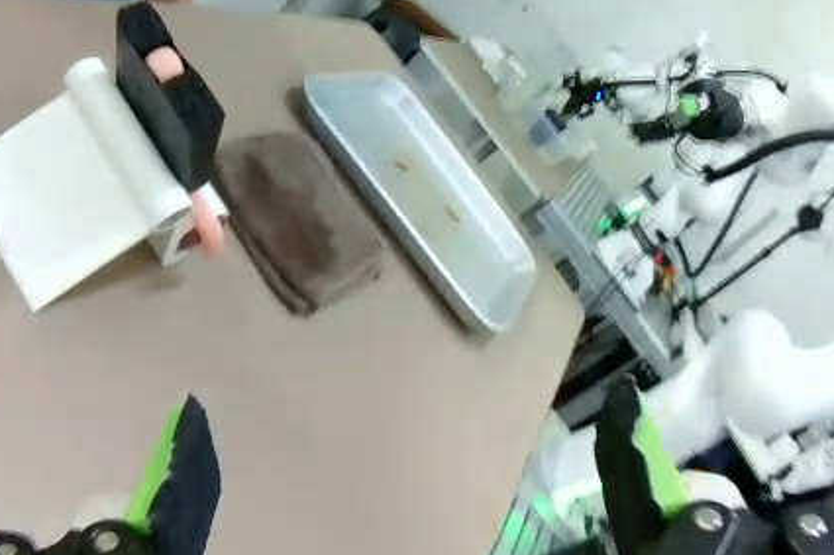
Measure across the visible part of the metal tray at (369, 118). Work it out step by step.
Real span: about 36.9 cm
Edge pixels: (334, 74), (519, 311)
Span in the image = sqrt((519 - 334)^2 + (311 - 74)^2) = 301 px
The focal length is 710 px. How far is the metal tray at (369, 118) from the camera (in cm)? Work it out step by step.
Distance from the camera = focal length * real span / span in the image = 710 * 36.9 / 301 = 87.0 cm
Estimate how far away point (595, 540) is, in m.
0.810
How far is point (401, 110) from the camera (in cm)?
100.9
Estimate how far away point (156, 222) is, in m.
0.376
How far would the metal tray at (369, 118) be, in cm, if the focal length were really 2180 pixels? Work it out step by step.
Distance from the camera = focal length * real span / span in the image = 2180 * 36.9 / 301 = 267.2 cm
